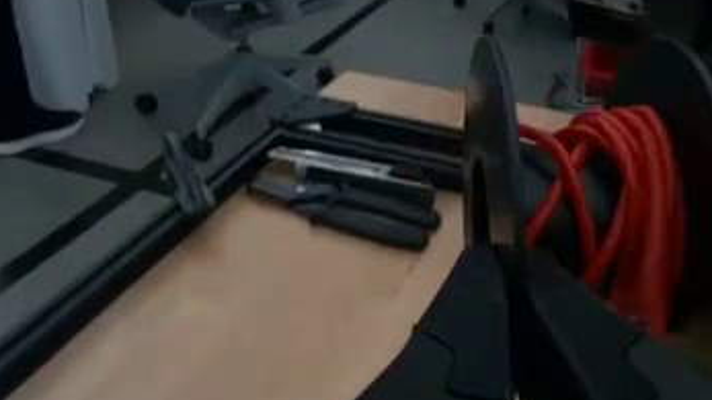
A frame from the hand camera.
Q1. Quick one: depth of the point at (19, 140)? Tell me briefly.
A1. 7.2 ft.

Q2. Roughly how far is the point at (13, 300) from the point at (267, 366) in the actual scene? Tell me briefly.
A2. They're about 4.7 ft apart.

Q3. Would you say the point at (267, 366) is behind the point at (378, 40), depth-wise, from the camera's view?
A3. No.

Q4. Next, the distance between the point at (202, 101) and the point at (378, 40). Tell me briefly.
A4. About 2.6 ft, straight-line.

Q5. which is nearer, the point at (13, 300) or the point at (60, 105)
Tell me briefly.
A5. Should be the point at (13, 300).

